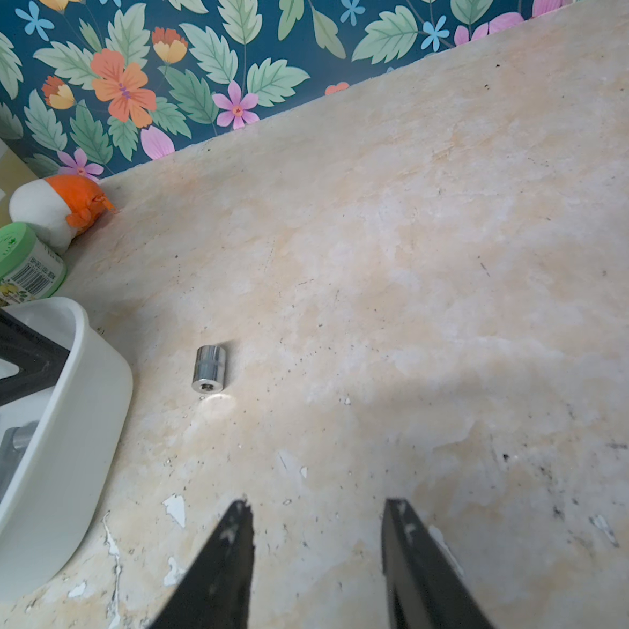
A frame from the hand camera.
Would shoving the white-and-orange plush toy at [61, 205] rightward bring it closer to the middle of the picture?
yes

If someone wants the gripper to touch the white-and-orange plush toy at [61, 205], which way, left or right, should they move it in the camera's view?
left

